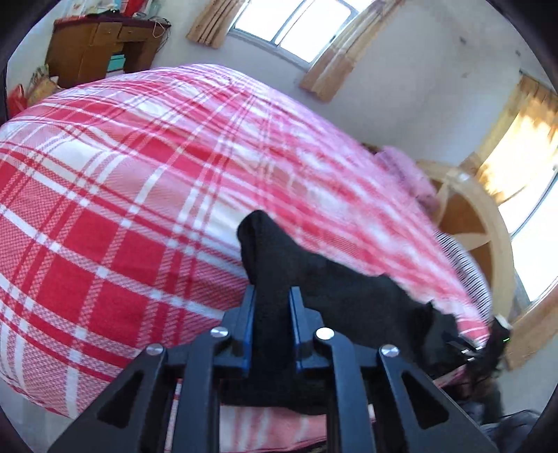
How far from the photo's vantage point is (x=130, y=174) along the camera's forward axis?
141 millimetres

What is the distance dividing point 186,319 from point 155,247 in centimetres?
5.2

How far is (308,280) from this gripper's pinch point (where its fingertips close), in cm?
5.8

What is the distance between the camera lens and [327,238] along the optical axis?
0.28 metres

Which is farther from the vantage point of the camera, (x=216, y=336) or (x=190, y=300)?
(x=190, y=300)

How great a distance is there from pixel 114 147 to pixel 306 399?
258 millimetres

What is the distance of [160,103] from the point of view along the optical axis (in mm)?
248

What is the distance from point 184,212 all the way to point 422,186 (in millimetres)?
1584

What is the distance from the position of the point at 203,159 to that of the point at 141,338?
0.20m

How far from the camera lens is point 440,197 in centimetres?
135.2

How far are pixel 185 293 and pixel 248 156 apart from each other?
0.23 metres

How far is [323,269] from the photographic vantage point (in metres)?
0.20

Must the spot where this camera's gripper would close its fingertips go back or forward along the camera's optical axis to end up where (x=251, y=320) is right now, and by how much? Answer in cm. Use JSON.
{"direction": "back", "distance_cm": 4.2}

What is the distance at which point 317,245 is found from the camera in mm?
254

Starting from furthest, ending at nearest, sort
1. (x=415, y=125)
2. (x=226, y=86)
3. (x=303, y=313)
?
(x=415, y=125)
(x=226, y=86)
(x=303, y=313)

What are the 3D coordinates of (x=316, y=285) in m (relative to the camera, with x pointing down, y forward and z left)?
(0.043, 0.184, -0.039)

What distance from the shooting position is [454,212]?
3.937 feet

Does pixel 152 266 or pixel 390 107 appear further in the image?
pixel 390 107

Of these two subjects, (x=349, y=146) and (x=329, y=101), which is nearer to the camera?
(x=349, y=146)

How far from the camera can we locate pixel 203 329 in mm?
119

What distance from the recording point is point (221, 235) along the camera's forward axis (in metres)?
0.17

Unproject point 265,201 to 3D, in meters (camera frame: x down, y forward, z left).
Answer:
(-0.041, 0.244, 0.009)

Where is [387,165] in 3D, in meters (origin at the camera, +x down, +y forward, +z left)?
(-0.563, 1.435, -0.905)

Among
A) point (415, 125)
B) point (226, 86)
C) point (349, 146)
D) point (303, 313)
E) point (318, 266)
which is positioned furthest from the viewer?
point (415, 125)

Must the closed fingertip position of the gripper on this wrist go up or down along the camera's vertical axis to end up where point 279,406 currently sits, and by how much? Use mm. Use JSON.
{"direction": "down", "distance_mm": 77}

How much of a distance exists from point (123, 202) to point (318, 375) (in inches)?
6.21

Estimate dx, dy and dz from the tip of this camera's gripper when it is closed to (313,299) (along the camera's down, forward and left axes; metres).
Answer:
(0.018, 0.043, -0.035)
